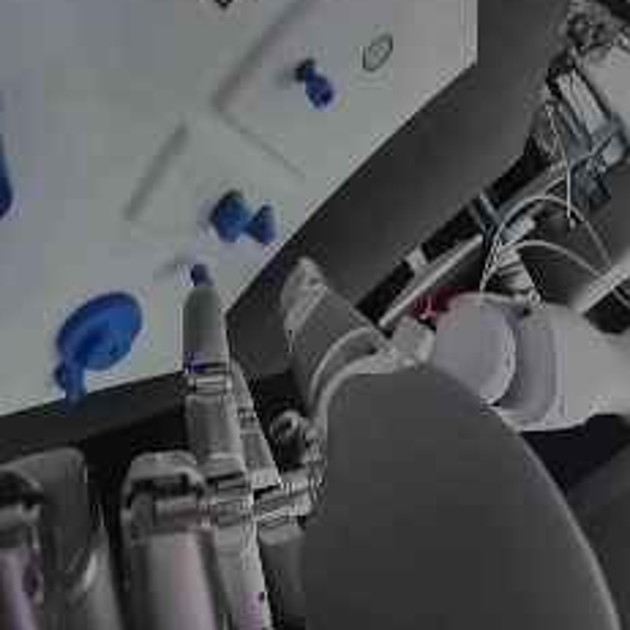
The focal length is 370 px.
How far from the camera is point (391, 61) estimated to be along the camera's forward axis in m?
0.222

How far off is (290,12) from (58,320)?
0.186 m

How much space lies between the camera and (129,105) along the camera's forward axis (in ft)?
0.465

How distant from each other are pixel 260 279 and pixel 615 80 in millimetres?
2958

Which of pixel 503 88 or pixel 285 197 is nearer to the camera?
pixel 285 197

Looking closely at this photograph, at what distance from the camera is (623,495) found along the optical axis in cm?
185.5

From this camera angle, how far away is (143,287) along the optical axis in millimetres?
243

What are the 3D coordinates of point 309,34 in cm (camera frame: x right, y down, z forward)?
(-0.4, -11.3, 16.9)

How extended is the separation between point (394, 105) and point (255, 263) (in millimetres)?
159

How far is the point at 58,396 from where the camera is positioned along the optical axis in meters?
0.249

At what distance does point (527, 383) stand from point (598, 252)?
1.411 metres

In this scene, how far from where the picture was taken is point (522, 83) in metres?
0.363

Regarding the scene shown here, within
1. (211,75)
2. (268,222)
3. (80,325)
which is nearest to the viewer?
(211,75)

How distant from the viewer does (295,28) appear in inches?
6.38

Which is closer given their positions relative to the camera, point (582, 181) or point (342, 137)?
point (342, 137)

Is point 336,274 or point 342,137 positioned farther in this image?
point 336,274

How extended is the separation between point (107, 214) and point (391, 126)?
0.222m

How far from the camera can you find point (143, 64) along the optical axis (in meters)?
0.133

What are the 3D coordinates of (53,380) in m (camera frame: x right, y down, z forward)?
(-0.193, 0.029, 0.230)

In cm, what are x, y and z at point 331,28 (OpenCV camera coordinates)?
(0.7, -11.9, 17.4)

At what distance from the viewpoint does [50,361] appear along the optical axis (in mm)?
215

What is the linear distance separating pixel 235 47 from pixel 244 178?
3.09 inches

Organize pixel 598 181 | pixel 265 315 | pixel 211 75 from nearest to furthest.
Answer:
pixel 211 75 < pixel 265 315 < pixel 598 181
